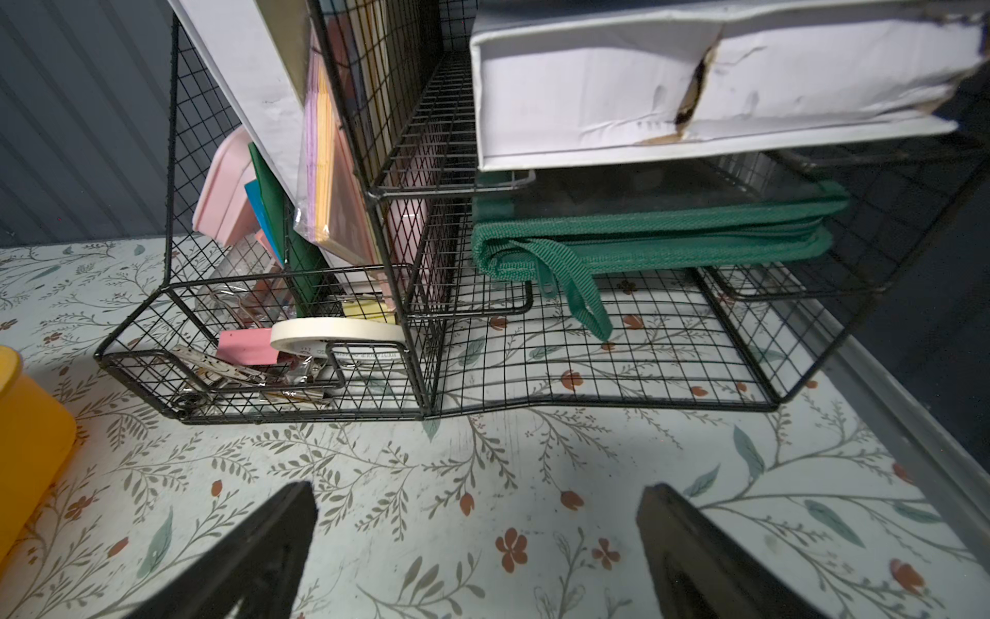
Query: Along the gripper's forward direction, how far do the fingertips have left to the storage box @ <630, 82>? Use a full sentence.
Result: Depth-wise, along the approach, the storage box @ <630, 82> lies in front of the fingers by 8.1 cm.
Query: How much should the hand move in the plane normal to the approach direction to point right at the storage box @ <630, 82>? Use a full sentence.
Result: To point right at the storage box @ <630, 82>, I need to shift 5.3 cm right and 9.8 cm up.
